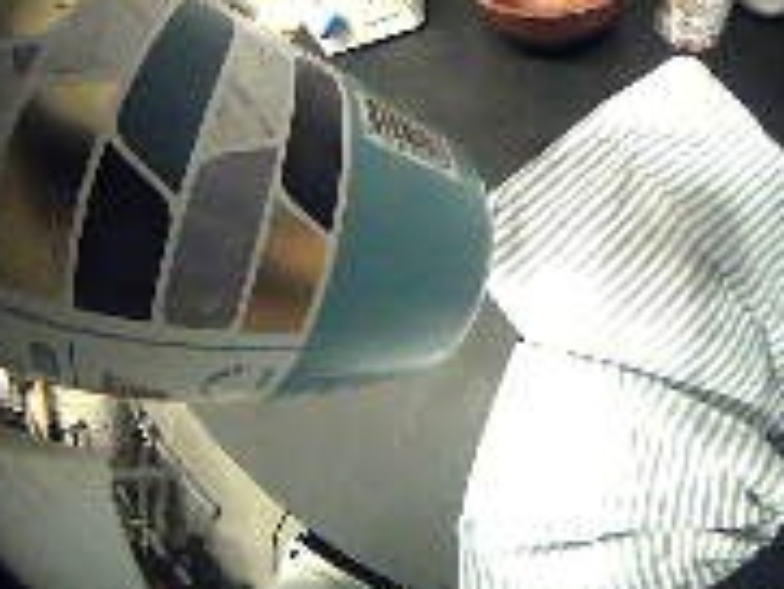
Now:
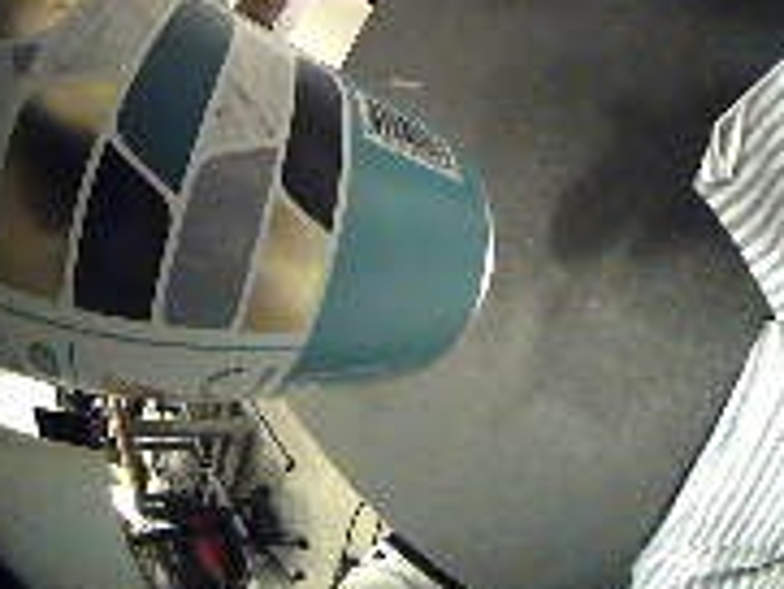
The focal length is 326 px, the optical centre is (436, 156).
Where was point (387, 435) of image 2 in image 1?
[276, 436]
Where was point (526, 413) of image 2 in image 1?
[365, 407]
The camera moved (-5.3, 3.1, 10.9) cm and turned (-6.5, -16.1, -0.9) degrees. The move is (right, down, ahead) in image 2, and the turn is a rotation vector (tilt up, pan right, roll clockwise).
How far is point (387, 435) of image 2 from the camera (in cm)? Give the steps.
In image 1: (276, 436)
Lens distortion: too large to triangulate
Estimated depth ≈ 22.1 cm
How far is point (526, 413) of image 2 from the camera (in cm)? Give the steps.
In image 1: (365, 407)
Lens distortion: too large to triangulate
Estimated depth ≈ 17.7 cm
